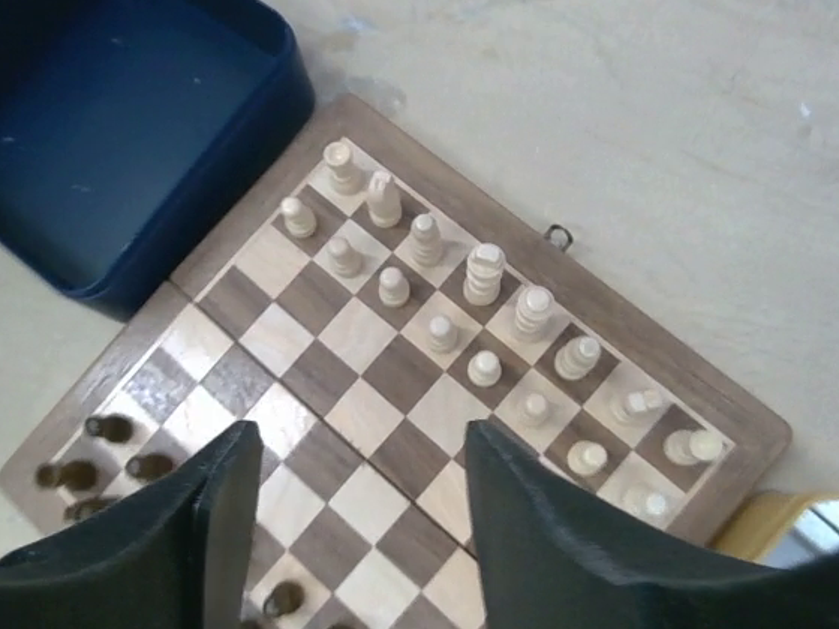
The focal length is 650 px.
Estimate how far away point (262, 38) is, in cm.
37.9
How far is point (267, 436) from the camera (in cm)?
33.1
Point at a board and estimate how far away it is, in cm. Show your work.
Position in the image: (265, 340)
Opposite edges: (250, 617), (571, 261)
Size in the image = sqrt((571 - 250)^2 + (617 - 261)^2) = 479 px
Real size ≈ 23.8 cm
Distance from the camera = focal length * real size / size in the image = 650 * 23.8 / 479 = 32.3 cm
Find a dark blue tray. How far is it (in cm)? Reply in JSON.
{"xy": [89, 116], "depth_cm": 40.4}
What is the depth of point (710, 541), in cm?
30.1
